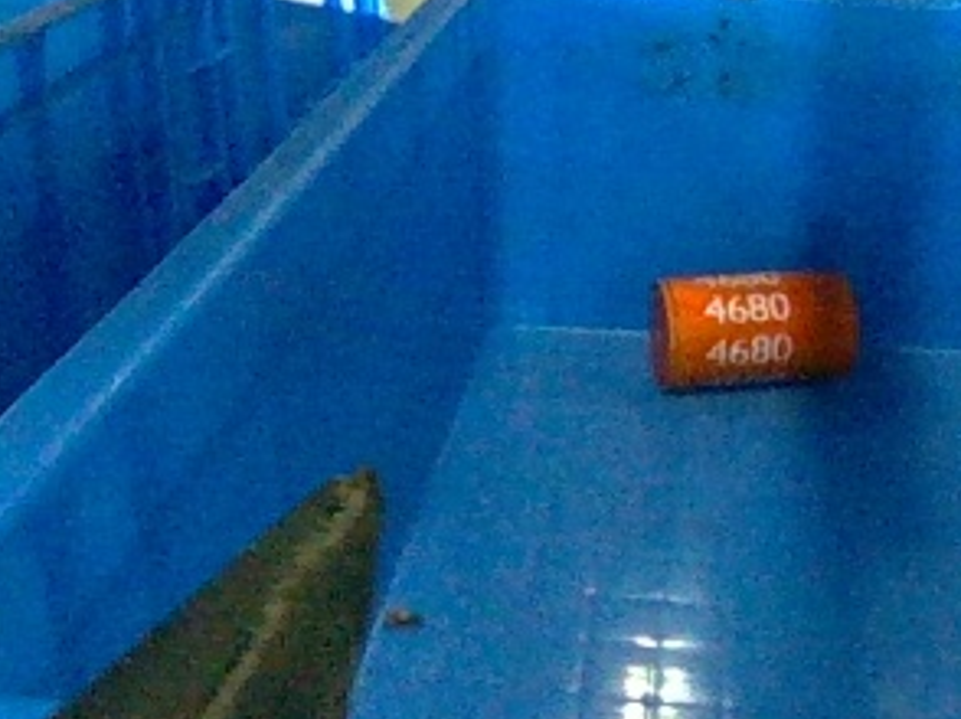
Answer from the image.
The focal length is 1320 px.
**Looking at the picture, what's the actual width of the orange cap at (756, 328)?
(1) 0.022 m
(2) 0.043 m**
(2)

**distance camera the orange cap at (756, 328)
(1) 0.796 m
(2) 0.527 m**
(2)

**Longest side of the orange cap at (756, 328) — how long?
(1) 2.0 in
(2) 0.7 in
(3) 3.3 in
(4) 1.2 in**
(3)

